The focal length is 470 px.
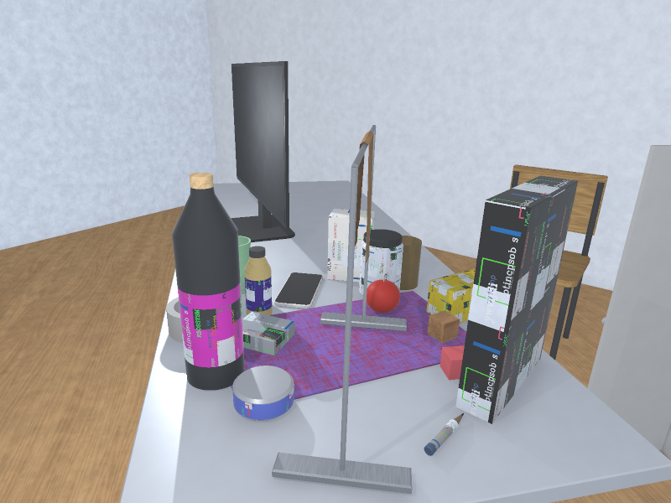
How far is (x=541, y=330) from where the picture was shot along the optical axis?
0.74m

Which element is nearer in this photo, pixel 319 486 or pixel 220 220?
pixel 319 486

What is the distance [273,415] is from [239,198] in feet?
4.04

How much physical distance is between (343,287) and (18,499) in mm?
1275

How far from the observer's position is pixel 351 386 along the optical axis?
712 mm

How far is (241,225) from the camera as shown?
141.3cm

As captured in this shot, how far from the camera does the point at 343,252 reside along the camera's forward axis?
1050mm

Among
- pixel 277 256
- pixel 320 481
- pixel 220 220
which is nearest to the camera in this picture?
pixel 320 481

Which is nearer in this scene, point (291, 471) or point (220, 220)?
point (291, 471)

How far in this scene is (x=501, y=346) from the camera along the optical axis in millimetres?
600

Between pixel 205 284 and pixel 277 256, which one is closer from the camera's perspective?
pixel 205 284

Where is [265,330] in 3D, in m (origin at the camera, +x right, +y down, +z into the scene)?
(-0.120, 0.135, 0.799)

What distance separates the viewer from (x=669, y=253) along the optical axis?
137.9 centimetres

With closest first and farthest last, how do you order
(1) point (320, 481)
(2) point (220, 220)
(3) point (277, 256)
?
(1) point (320, 481) < (2) point (220, 220) < (3) point (277, 256)

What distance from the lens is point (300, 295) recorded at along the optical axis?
979 millimetres

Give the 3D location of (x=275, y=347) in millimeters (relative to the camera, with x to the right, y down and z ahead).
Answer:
(-99, 159, 775)

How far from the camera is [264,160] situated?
1.24 m

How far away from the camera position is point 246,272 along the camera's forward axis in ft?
2.85

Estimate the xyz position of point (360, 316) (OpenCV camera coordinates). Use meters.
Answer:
(0.047, 0.123, 0.887)

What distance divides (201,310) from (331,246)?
45.3 centimetres

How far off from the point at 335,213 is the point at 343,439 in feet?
1.98

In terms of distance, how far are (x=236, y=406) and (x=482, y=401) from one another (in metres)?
0.34

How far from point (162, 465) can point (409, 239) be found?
2.262 feet
